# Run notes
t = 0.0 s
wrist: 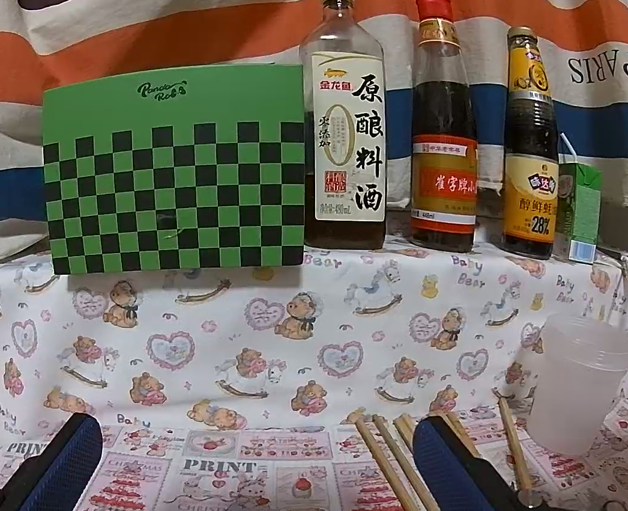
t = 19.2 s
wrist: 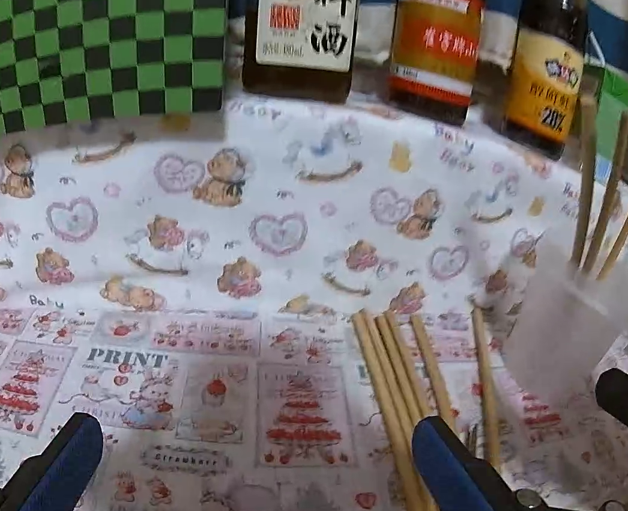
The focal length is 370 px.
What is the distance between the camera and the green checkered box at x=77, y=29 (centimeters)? 12.4
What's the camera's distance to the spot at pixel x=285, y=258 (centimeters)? 24.5
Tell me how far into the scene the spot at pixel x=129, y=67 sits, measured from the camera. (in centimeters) 14.4
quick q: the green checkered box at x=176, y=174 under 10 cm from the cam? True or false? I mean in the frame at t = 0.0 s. False.
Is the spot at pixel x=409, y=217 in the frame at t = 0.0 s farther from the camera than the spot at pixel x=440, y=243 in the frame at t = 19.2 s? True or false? True.
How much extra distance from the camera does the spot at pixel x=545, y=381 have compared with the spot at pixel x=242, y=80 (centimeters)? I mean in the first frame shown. 5.2
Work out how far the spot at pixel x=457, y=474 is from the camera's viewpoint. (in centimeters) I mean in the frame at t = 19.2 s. 7.8
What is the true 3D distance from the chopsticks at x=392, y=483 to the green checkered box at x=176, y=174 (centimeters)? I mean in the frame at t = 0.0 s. 25.4
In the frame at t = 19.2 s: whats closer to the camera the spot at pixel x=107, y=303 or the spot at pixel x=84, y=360 spot at pixel x=84, y=360
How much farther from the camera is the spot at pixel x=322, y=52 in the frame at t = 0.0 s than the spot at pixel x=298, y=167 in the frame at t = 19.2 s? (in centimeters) 5.3
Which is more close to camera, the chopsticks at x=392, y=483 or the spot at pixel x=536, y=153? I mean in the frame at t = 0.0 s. chopsticks at x=392, y=483
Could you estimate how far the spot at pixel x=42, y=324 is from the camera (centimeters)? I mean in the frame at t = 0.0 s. 22.6
